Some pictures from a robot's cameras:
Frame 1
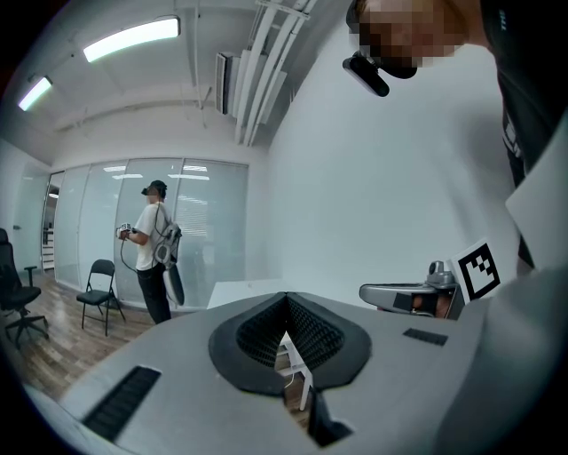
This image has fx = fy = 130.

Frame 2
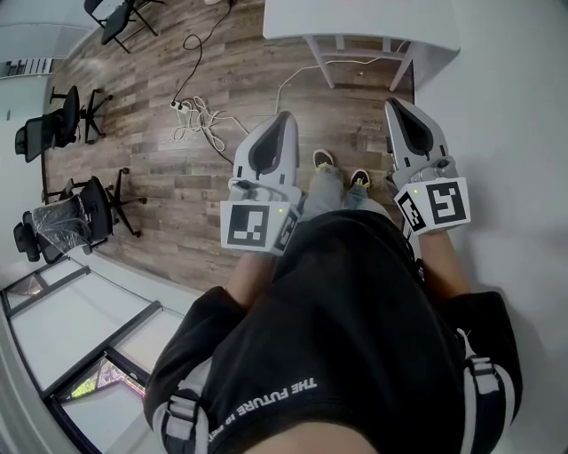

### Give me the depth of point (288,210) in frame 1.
122.8 centimeters

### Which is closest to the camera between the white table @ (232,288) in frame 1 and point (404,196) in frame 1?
point (404,196) in frame 1

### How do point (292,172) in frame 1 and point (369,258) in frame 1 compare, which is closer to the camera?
point (369,258) in frame 1

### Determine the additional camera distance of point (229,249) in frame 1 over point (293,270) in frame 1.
83.1 centimeters

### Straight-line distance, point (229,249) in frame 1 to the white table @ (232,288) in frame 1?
107.3 centimeters

